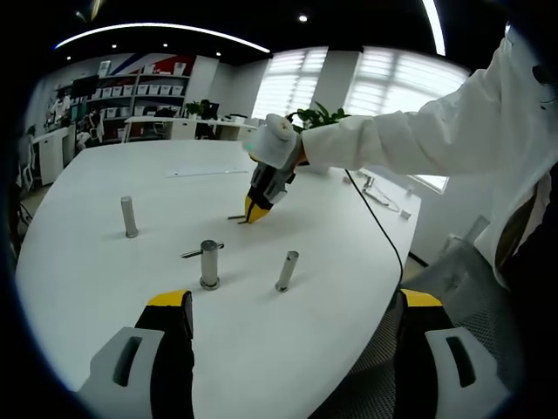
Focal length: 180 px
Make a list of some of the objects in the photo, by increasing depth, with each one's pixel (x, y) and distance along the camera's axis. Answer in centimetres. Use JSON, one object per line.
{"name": "metal cylinder post", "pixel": [209, 280], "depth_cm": 19.5}
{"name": "metal cylinder post", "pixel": [290, 261], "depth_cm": 21.0}
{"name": "white desk", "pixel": [179, 128], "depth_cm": 215.5}
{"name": "green potted plant", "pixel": [193, 108], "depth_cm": 250.1}

